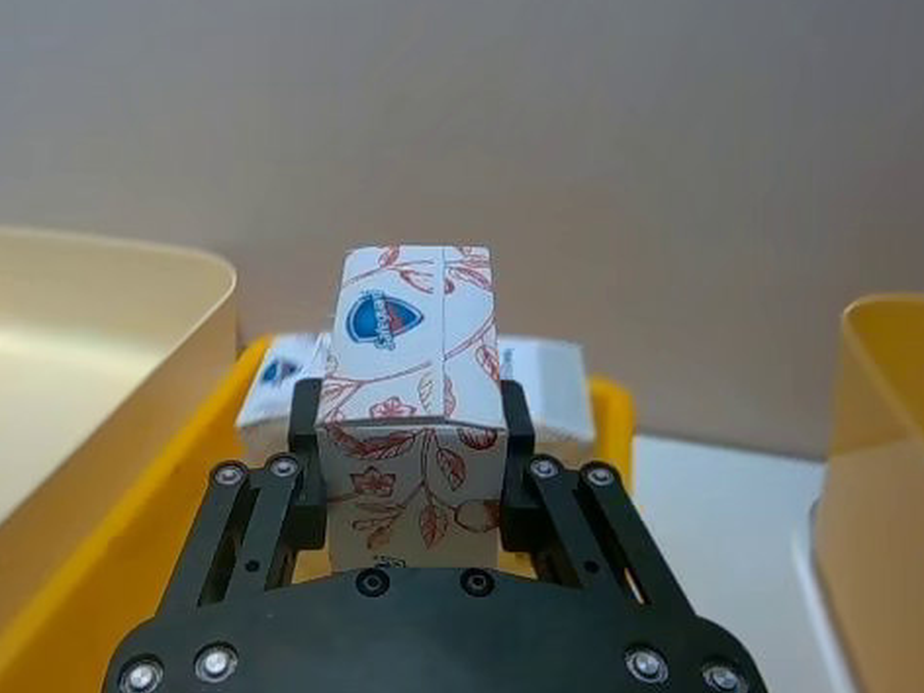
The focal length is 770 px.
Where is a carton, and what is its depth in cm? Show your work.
Pixel: (412, 425)
Endpoints: (319, 408), (499, 403)
Span in the image = √((499 - 319)² + (408 - 403)²) = 180 px
True span ≈ 3.4 cm
Depth = focal length · true span / span in the image = 770 · 3.4 / 180 = 14.5 cm
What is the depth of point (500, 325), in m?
0.425
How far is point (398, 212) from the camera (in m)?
0.416
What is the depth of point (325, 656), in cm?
10.5
